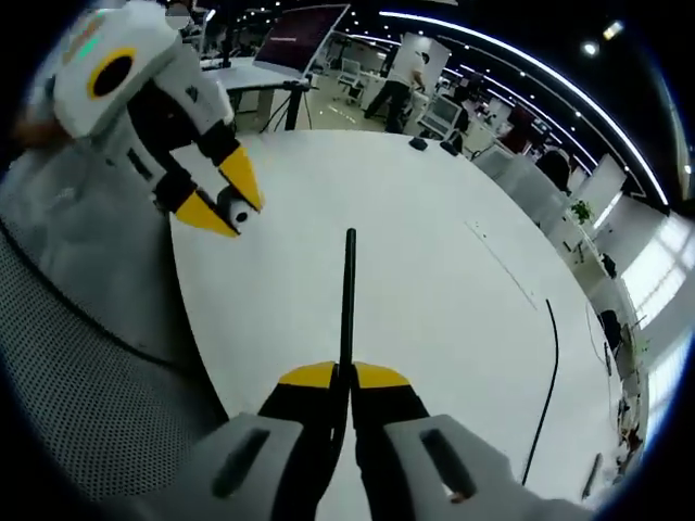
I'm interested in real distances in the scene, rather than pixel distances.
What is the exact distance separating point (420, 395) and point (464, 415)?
0.244 feet

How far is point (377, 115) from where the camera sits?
11.251 ft

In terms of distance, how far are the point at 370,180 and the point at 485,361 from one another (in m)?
0.411

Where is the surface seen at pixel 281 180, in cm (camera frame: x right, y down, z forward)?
(-12.1, -15.0, 38.5)

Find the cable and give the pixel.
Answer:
(348, 288)

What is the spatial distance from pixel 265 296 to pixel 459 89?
3.211 m

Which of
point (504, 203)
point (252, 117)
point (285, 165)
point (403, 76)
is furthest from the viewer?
point (403, 76)

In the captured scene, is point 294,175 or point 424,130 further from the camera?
point 424,130

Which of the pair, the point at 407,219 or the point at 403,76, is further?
the point at 403,76

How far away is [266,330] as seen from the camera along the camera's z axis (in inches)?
8.89

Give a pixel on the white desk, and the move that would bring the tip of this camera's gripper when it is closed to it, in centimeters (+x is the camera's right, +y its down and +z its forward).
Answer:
(434, 281), offset (13.2, -3.3, 21.7)

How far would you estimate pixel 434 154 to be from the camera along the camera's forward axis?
77.0 cm

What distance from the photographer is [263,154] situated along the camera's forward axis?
0.425 metres

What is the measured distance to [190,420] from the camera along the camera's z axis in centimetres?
13.8

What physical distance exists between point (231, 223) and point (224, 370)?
148 millimetres

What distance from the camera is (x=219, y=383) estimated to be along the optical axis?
0.576ft

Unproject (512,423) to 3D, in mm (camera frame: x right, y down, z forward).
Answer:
(245, 241, 213)

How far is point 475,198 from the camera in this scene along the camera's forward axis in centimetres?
62.3

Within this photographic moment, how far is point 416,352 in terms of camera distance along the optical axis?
0.259 m
